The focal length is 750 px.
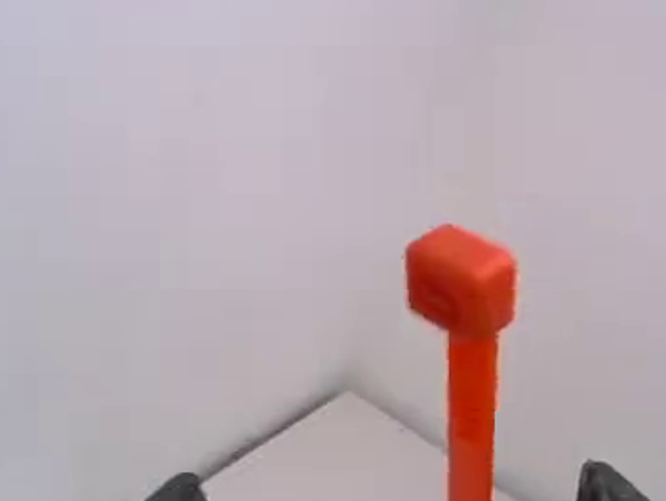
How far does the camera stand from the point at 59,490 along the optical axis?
60.3 cm

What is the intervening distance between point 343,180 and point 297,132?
117 millimetres

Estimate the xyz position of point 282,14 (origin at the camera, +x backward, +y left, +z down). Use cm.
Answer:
(-56.2, 3.7, -17.8)

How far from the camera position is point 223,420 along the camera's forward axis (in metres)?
0.77

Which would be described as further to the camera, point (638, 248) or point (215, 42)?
point (638, 248)

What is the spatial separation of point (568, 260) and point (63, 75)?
631mm

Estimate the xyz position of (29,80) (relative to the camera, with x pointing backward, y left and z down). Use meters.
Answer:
(-0.414, 0.164, -0.092)

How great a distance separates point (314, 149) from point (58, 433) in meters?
0.32

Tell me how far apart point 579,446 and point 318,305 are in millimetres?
375

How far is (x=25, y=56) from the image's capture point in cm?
40.5

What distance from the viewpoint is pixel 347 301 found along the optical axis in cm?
90.3

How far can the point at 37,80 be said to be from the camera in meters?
0.42

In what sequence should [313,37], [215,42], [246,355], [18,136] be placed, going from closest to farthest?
1. [18,136]
2. [215,42]
3. [313,37]
4. [246,355]

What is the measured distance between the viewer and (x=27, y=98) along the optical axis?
418 millimetres

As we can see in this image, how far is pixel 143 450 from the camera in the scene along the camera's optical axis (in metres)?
0.68

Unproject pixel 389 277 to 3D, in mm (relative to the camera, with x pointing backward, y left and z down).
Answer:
(-976, -75, 35)

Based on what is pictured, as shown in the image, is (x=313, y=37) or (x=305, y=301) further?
(x=305, y=301)

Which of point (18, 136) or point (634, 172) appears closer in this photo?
point (18, 136)

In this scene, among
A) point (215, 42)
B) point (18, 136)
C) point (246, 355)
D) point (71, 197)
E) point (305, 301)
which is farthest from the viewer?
point (305, 301)

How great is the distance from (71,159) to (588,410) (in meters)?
0.69

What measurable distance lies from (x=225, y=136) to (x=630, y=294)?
20.65 inches

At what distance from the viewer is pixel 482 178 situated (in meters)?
0.91

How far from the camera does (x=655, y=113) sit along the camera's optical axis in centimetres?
80.0
